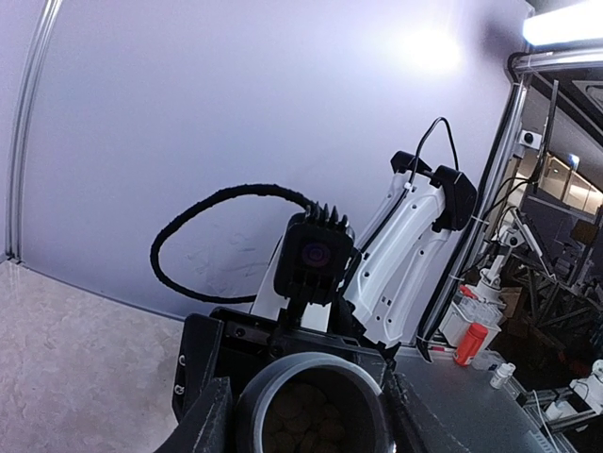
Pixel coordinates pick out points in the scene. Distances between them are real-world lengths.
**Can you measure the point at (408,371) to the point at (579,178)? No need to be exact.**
The estimated distance from the point at (579,178) to the point at (408,371) is 193 inches.

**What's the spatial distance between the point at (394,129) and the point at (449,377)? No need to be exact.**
Measured in 3D, the distance from the point at (394,129) to the point at (449,377) is 22 inches.

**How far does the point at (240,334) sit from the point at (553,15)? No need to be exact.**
The segment joining the point at (553,15) and the point at (240,334) has a length of 27 inches.

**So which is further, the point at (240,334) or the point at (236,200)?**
Between the point at (236,200) and the point at (240,334), the one that lies farther from the camera is the point at (236,200).

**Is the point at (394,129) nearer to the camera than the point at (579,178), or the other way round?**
The nearer to the camera, of the point at (579,178) and the point at (394,129), is the point at (394,129).

